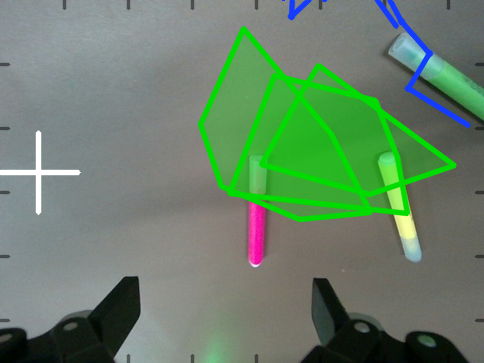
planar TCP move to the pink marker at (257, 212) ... Right 1 inch, up 1 inch.
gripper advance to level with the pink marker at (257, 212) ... 5 inches.
